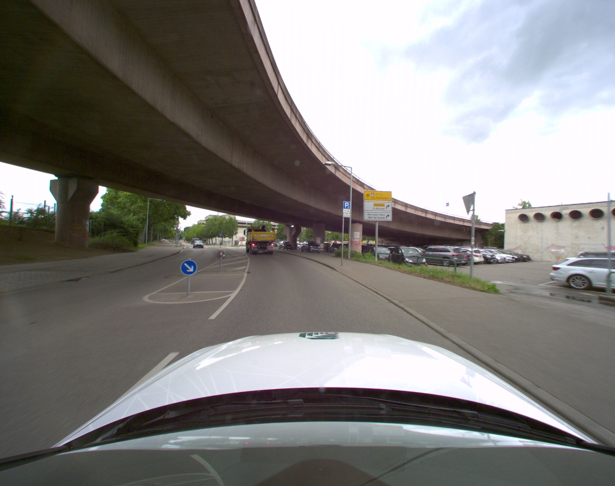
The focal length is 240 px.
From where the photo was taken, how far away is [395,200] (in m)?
33.4

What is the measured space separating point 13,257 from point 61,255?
8.28ft

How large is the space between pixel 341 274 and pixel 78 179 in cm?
2329

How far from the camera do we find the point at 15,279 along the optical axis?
9550mm

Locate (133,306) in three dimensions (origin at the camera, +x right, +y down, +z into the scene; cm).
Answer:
(-417, 150, 601)

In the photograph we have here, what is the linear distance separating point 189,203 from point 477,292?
32.2 meters

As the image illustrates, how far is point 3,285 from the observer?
845 centimetres

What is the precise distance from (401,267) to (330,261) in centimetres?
528

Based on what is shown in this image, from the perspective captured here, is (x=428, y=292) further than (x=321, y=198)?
No

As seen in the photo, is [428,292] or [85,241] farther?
[85,241]

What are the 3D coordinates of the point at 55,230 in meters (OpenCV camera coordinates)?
(-24.76, -1.27, 24.76)

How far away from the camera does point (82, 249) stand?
2164cm

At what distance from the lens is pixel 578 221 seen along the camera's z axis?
2597cm

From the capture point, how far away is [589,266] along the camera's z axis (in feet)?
32.3

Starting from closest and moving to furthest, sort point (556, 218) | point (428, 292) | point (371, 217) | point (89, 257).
point (428, 292), point (371, 217), point (89, 257), point (556, 218)

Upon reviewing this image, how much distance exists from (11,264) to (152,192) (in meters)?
14.9

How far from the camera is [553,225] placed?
90.8 feet

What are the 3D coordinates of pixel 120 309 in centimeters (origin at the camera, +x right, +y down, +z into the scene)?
(-423, 150, 568)

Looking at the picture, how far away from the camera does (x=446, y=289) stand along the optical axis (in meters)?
6.83

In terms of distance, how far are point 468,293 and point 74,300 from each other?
10.4 metres

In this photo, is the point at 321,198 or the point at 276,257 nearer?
the point at 276,257

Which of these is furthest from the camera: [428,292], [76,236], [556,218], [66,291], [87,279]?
[556,218]

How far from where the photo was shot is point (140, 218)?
4340cm
